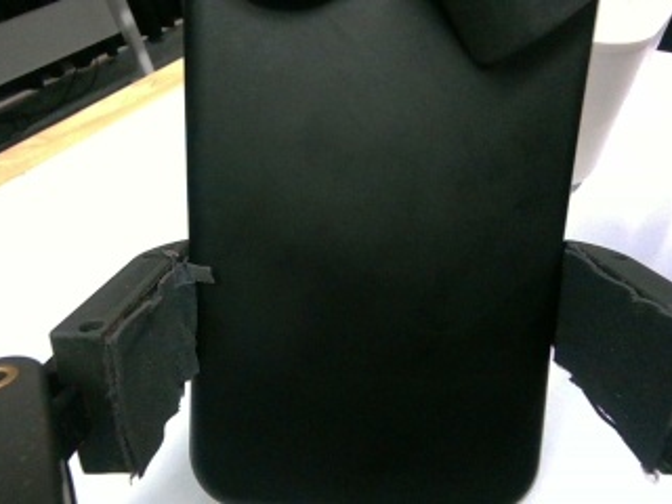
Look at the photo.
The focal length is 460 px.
Q: In this image, is the spot at column 284, row 202 over 4 cm away from the camera? Yes or no?
A: Yes.
Q: From where this photo was taken, how far away is the phone case at column 383, row 211? Use a full sentence.
A: The image puts the phone case at column 383, row 211 at a depth of 8.5 cm.
Q: Compare the spot at column 519, row 93 with the spot at column 133, row 173: which one is closer to the camera? Use a full sentence.
A: Between the spot at column 519, row 93 and the spot at column 133, row 173, the one that comes first in depth is the spot at column 519, row 93.
